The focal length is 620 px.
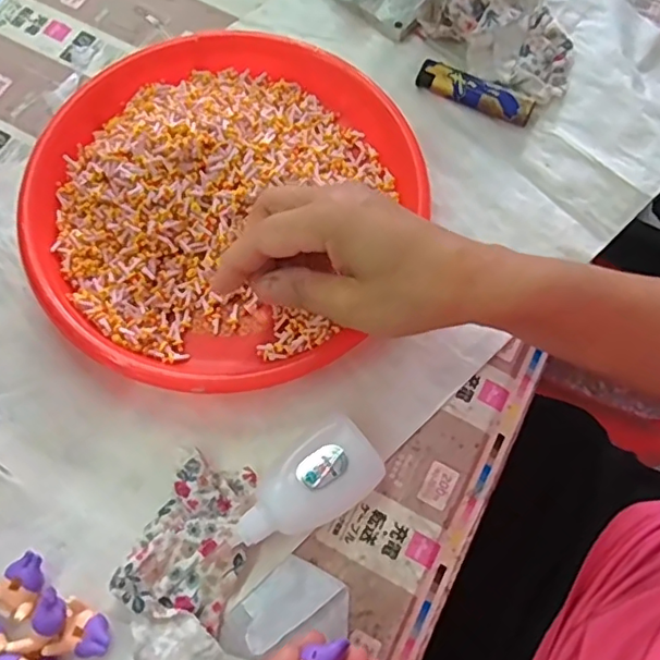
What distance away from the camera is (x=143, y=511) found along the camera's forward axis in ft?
1.091

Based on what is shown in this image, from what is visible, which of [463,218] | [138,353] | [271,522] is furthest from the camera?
[463,218]

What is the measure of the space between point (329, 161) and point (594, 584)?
1.039ft

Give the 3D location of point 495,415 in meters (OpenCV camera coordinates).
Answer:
(0.095, 0.049, 0.356)

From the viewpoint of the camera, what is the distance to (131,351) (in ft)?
1.134

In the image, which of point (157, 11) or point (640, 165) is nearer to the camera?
point (640, 165)

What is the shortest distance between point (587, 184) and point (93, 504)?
0.357 meters

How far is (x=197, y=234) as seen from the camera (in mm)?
366

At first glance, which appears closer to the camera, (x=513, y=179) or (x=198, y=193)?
(x=198, y=193)

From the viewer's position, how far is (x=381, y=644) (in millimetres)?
315

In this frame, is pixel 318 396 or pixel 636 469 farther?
pixel 636 469

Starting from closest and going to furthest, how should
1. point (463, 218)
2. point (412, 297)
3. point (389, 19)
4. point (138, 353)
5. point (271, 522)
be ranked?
point (412, 297)
point (271, 522)
point (138, 353)
point (463, 218)
point (389, 19)

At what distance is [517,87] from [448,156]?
0.069 meters

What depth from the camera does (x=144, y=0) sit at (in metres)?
0.451

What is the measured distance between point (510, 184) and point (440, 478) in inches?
7.72

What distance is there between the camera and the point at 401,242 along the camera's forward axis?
11.06 inches

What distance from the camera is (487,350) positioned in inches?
14.44

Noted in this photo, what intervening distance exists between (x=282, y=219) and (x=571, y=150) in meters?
0.226

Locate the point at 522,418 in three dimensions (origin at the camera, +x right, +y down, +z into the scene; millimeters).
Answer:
(113, 52, 362)

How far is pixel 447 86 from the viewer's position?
0.417 meters

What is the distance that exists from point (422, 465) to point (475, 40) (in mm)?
284

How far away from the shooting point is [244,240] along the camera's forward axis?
0.988 feet

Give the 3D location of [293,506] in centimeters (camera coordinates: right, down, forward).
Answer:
(-1.8, 8.9, 31.1)
